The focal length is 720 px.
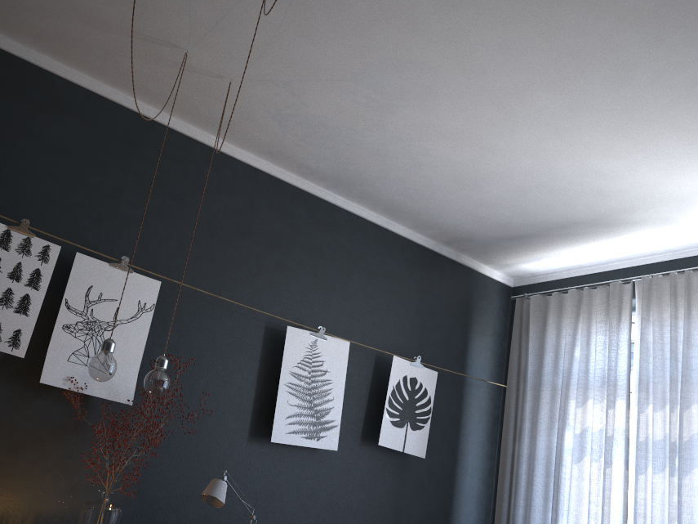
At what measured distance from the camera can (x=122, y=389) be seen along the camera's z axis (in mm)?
3492

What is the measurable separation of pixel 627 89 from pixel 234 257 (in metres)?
2.22

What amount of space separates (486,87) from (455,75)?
159 mm

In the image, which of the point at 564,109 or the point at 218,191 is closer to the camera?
the point at 564,109

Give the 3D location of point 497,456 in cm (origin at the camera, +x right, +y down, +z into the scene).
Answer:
(106, 139, 521)

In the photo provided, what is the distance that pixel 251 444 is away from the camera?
401 centimetres

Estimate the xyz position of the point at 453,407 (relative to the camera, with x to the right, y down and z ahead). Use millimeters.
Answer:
(722, 1006, 5034)

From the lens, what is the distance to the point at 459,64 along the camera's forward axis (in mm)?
3163

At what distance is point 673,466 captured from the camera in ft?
13.1

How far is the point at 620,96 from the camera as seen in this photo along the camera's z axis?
10.5 feet

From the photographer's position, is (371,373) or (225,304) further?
(371,373)

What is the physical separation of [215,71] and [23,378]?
5.63 ft

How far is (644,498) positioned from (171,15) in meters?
3.53

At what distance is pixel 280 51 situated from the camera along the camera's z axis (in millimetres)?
3270

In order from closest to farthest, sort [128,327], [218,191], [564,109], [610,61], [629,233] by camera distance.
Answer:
[610,61], [564,109], [128,327], [218,191], [629,233]

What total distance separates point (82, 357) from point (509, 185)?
8.12 ft

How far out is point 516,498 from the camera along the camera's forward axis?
15.8 ft

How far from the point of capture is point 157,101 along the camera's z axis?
12.7 ft

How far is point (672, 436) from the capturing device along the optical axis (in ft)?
13.3

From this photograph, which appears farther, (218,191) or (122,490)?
(218,191)

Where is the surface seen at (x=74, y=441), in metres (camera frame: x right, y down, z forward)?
(-1.31, 0.85, 3.42)

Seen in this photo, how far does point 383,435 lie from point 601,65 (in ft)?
8.21

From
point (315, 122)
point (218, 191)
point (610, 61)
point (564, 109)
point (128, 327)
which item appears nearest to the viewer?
point (610, 61)
